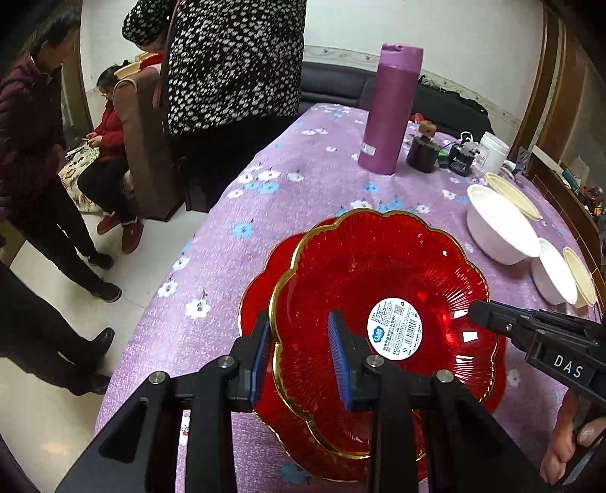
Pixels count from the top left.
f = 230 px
the spot at <439, 163> z-depth ... 16.2 inches.
nearer of the spot at <392, 205> and the spot at <426, 145> ... The spot at <392, 205>.
closest to lens, the spot at <294, 205> or the spot at <148, 180> ... The spot at <294, 205>.
front-most of the spot at <497, 272>, the spot at <196, 117> ... The spot at <497, 272>.
3D dist the spot at <196, 117> to the spot at <497, 272> ... 24.5 inches.
